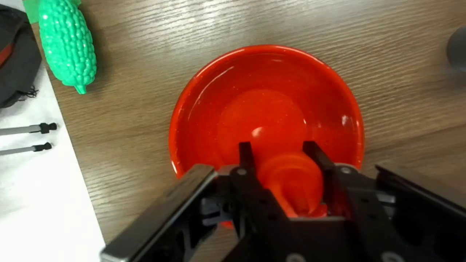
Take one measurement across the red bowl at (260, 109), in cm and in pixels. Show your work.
True size ≈ 15.0 cm
Edge pixels: (172, 114), (357, 104)
Apparent size = √((357 - 172)² + (114 - 104)²) = 185 px
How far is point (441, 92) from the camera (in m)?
0.26
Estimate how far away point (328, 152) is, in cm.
25.7
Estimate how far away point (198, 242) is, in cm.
9.5
